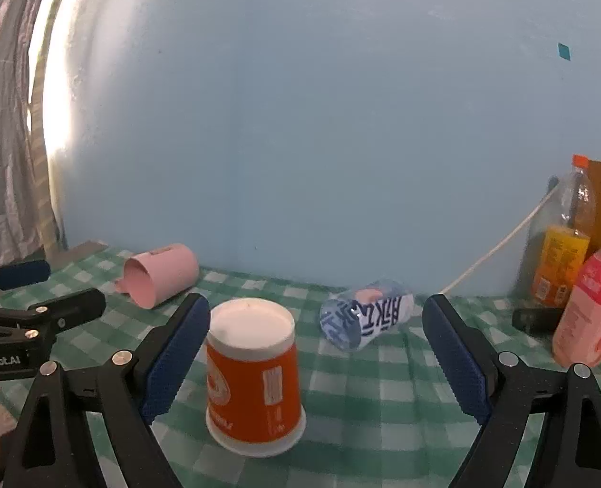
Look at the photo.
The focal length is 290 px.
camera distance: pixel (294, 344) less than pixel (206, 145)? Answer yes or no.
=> yes
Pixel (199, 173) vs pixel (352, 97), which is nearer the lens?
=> pixel (352, 97)
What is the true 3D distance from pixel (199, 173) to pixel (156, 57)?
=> 250 mm
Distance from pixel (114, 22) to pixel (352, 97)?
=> 555 mm
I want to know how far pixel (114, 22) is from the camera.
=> 401 mm
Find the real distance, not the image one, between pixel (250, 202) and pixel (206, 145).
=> 124 mm
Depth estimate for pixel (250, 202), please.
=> 471 mm
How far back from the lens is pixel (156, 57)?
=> 416 mm
